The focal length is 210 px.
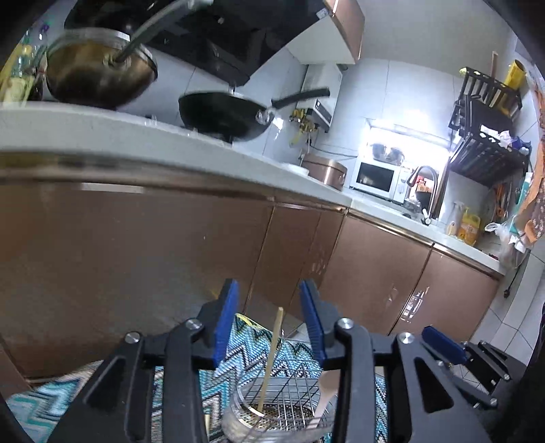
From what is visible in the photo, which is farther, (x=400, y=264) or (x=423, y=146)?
(x=423, y=146)

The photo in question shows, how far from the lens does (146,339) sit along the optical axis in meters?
0.069

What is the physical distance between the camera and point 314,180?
56.3 cm

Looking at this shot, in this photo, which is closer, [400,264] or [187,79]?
[187,79]

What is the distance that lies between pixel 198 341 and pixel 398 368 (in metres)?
0.080

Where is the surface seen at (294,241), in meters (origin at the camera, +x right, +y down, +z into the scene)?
(0.073, 0.036, 0.606)

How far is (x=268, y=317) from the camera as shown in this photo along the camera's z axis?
673mm

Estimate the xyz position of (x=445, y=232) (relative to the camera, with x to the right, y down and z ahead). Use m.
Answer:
(1.166, 0.019, 1.026)

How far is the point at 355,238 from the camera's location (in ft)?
3.025

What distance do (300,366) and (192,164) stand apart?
0.389m

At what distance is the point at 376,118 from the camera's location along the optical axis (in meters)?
1.290

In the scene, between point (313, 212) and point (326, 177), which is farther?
point (326, 177)

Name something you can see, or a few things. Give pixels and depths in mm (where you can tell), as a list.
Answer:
- pale spoon-like utensil [324, 391]: 184 mm
- clear round utensil holder [272, 417]
- zigzag-patterned cloth [248, 344]: 365 mm
- wooden chopstick [270, 354]: 188 mm

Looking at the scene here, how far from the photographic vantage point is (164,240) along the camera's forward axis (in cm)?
26.9

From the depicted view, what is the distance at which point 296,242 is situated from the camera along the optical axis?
2.009 ft

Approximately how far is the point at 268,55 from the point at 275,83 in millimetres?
351

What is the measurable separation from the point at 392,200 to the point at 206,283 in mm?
1319

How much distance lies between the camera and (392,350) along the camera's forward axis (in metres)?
0.065
